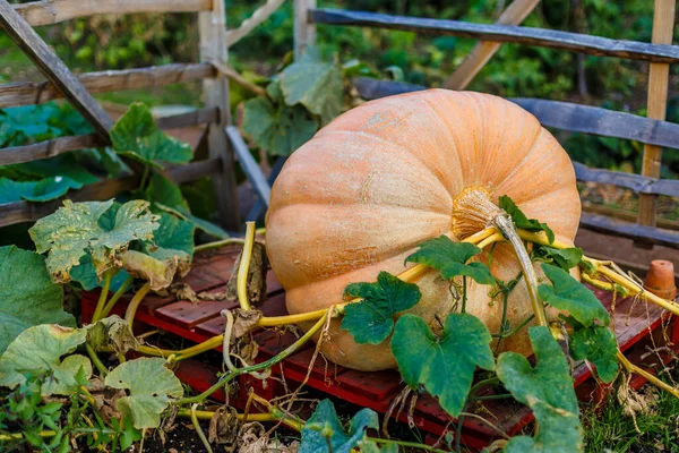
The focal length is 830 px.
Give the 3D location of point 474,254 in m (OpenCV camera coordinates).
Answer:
(0.36, 0.07, 2.19)

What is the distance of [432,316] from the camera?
7.63 ft

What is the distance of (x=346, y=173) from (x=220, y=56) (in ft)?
5.63

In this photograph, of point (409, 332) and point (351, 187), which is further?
point (351, 187)

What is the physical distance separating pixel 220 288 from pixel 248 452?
919mm

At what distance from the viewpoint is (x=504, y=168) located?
2.50 metres

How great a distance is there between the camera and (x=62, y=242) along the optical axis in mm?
2590

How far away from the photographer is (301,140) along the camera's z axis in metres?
3.94

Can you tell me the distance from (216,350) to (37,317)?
61cm

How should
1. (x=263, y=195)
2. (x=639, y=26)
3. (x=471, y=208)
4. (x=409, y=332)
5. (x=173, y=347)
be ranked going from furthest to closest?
(x=639, y=26) → (x=263, y=195) → (x=173, y=347) → (x=471, y=208) → (x=409, y=332)

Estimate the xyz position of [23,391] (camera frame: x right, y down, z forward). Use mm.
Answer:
(-785, 409, 2057)

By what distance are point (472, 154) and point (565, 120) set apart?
3.25 feet

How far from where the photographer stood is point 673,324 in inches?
112

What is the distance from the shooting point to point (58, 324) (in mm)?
2621

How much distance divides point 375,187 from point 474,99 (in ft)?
1.59

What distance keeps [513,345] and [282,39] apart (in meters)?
6.40

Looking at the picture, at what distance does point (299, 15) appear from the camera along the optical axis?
4.18 m

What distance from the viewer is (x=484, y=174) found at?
8.19ft

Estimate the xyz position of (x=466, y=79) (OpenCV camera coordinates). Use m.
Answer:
(0.57, -0.66, 3.72)

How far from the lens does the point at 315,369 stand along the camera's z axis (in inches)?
96.5

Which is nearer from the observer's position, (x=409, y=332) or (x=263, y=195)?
(x=409, y=332)

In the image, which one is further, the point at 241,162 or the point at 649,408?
the point at 241,162

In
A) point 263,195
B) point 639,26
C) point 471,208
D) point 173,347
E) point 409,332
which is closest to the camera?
point 409,332
